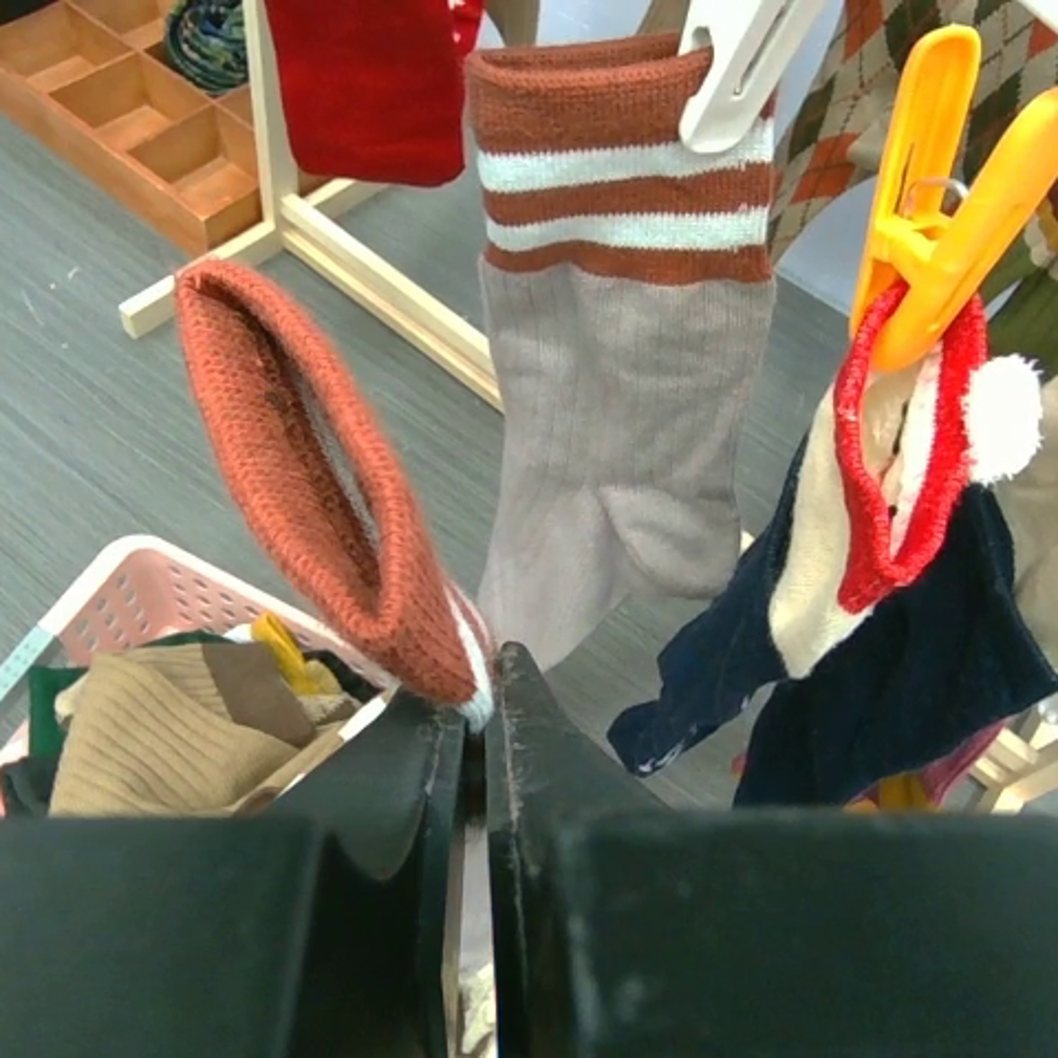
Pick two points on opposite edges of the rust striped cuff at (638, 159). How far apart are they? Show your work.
True size ≈ 6.1 cm
Edge pixels: (477, 164), (773, 155)
Size in the image = √((773 − 477)² + (164 − 155)²) = 296 px
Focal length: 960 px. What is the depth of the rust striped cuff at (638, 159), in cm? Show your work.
Depth = focal length × true size ÷ size in the image = 960 × 6.1 ÷ 296 = 19.8 cm
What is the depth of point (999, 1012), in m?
0.030
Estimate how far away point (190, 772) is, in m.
0.379
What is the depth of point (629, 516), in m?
0.287
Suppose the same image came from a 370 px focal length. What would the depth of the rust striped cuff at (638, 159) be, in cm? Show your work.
Depth = focal length × true size ÷ size in the image = 370 × 6.1 ÷ 296 = 7.6 cm
